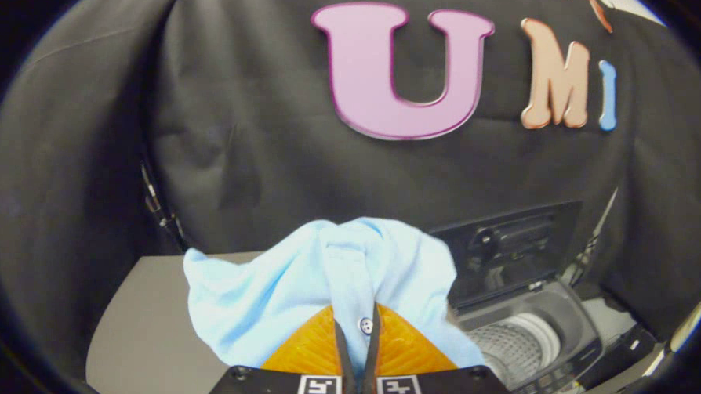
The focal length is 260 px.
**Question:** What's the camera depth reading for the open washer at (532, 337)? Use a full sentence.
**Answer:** The open washer at (532, 337) is at a depth of 35.7 cm.

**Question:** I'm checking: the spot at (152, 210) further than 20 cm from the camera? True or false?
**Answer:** True

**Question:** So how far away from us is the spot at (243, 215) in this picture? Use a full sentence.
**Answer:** The image puts the spot at (243, 215) at a depth of 55.0 cm.

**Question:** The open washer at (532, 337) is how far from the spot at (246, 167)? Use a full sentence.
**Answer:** In the real scene, the spot at (246, 167) and the open washer at (532, 337) are separated by 73.6 cm, point to point.

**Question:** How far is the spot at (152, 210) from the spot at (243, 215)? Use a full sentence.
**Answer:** The distance from the spot at (152, 210) to the spot at (243, 215) is 24.0 cm.

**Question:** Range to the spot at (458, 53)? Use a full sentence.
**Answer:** The image puts the spot at (458, 53) at a depth of 37.4 cm.

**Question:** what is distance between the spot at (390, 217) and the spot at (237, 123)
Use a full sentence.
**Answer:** From the spot at (390, 217) to the spot at (237, 123) it is 41.5 cm.

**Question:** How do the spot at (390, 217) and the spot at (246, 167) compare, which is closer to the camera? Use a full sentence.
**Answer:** Comparing how far the spot at (390, 217) and the spot at (246, 167) are from the camera, the nearer is the spot at (246, 167).

